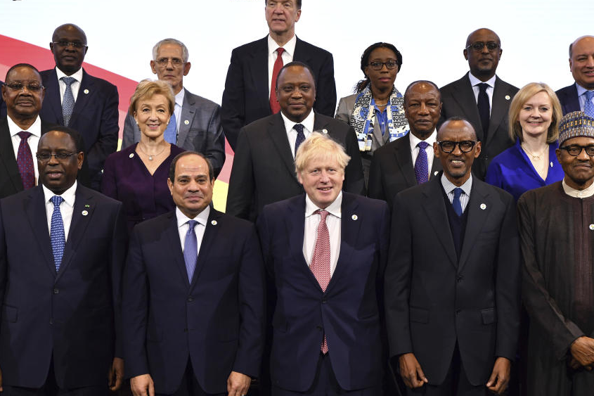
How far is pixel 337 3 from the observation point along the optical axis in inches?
254

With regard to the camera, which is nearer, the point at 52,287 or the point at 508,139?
the point at 52,287

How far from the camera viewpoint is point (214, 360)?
11.8 ft

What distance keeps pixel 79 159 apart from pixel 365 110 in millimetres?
1821

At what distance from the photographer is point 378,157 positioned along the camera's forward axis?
4.41 metres

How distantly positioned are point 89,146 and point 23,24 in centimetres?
211

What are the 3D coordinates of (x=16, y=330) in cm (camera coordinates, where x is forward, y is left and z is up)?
(370, 133, -62)

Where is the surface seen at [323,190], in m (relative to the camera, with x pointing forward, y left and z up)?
(3.67, -0.13, 0.04)

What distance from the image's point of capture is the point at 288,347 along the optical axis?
3.61 m

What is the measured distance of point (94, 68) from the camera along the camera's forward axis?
651cm

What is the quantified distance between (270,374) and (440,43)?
12.1 ft

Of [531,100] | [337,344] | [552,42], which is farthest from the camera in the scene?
[552,42]

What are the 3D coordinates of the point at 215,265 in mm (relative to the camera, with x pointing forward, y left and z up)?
(3629, 379, -314)

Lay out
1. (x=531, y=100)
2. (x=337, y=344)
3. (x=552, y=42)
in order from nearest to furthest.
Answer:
(x=337, y=344) → (x=531, y=100) → (x=552, y=42)

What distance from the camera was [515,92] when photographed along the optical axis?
16.6ft

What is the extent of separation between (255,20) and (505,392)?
3.91 m

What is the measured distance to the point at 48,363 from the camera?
367cm

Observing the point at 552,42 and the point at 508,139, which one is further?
the point at 552,42

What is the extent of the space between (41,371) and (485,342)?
208cm

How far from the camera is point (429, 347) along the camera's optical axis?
142 inches

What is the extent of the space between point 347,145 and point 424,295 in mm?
1056

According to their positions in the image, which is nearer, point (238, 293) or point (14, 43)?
point (238, 293)

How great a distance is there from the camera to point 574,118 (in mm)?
3832
